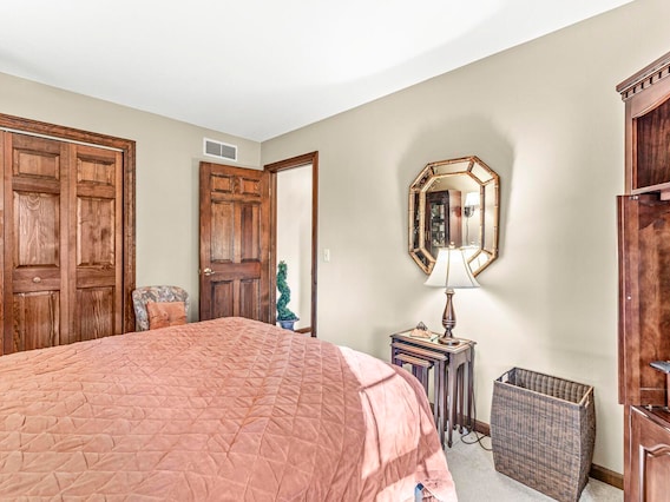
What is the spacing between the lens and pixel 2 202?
2.85 metres

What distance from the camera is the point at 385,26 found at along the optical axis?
2.18m

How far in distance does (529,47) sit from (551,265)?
54.9 inches

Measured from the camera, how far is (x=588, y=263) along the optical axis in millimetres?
2050

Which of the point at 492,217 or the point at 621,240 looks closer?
the point at 621,240

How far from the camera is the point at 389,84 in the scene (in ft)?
9.62

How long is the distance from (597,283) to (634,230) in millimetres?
641

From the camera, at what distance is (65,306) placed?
313 cm

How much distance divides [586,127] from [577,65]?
1.26 feet

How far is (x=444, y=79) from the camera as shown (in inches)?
108

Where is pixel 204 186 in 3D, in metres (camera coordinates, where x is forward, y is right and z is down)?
(3.86, -1.39, -0.69)

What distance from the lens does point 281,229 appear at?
4.89 m

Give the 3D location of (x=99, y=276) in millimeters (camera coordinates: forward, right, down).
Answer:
(3338, -2162, 233)

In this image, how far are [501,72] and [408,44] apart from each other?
26.0 inches

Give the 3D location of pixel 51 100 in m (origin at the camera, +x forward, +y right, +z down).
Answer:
(3.08, -2.40, -1.27)

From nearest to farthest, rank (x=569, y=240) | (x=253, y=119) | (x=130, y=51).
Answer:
(x=569, y=240) < (x=130, y=51) < (x=253, y=119)

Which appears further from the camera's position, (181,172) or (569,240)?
(181,172)

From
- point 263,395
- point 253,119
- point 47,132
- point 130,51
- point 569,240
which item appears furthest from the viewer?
point 253,119

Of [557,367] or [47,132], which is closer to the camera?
[557,367]

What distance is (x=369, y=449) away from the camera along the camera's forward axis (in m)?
1.27

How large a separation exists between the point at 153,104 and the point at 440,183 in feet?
9.03

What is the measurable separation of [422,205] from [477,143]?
0.60 metres

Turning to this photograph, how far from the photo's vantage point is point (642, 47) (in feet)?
6.15
